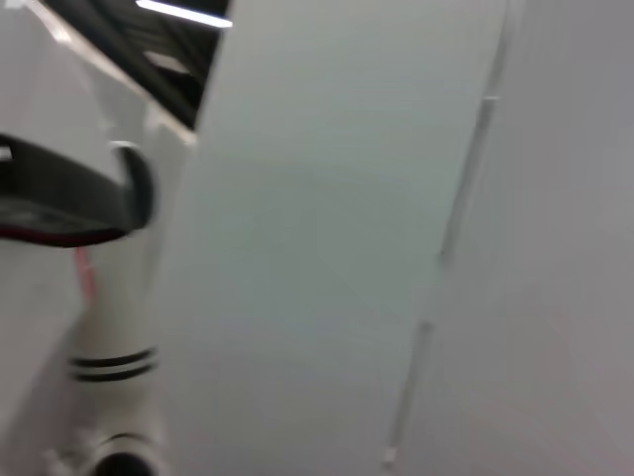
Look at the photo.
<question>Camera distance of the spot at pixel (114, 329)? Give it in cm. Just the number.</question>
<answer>48.2</answer>
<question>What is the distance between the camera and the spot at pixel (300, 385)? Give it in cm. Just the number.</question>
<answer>82.8</answer>
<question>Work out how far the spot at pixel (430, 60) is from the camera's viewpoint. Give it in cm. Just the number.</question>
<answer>84.5</answer>
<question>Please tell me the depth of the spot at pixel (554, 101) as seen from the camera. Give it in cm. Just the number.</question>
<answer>82.0</answer>
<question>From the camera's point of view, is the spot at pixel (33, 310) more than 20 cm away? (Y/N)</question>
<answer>Y</answer>
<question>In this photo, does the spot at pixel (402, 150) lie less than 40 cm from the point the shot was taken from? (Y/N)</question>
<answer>N</answer>
